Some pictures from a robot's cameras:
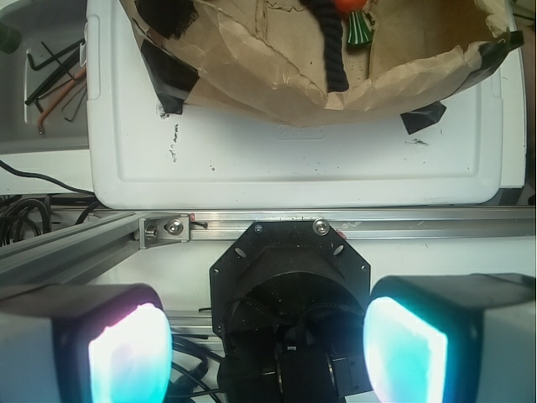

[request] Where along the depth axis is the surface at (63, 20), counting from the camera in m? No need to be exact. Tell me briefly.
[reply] The depth is 0.30 metres.
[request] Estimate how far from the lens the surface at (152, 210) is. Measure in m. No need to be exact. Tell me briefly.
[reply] Close to 0.29 metres.
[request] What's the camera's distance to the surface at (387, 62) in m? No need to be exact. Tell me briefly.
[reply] It's about 0.27 metres away.
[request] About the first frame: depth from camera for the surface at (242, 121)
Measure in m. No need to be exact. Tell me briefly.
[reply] 0.28 metres from the camera.
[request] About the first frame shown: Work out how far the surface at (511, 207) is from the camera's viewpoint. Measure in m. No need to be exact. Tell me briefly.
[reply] That's 0.28 metres.
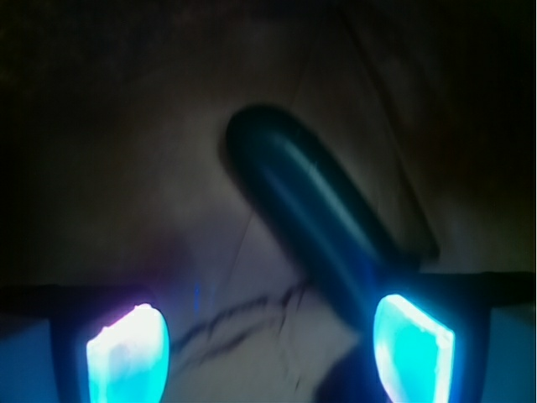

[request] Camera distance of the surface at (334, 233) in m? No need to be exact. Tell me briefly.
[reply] Around 0.10 metres.
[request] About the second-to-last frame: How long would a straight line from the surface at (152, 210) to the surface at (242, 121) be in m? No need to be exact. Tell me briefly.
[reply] Close to 0.13 metres.
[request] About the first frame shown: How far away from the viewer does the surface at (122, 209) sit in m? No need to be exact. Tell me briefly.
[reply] The depth is 0.29 metres.
